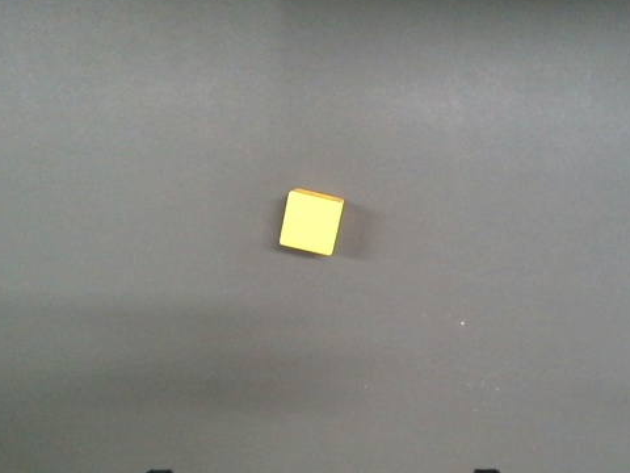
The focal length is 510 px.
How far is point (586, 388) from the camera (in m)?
0.563
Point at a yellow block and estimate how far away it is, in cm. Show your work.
Position in the image: (313, 213)
Opposite edges: (304, 250), (317, 192)
Span in pixels = √((317 - 304)² + (250 - 192)²) = 59 px
Real span ≈ 5.4 cm
Depth = focal length · real span / span in pixels = 510 · 5.4 / 59 = 46.7 cm
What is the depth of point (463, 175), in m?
0.501
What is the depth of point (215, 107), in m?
0.484
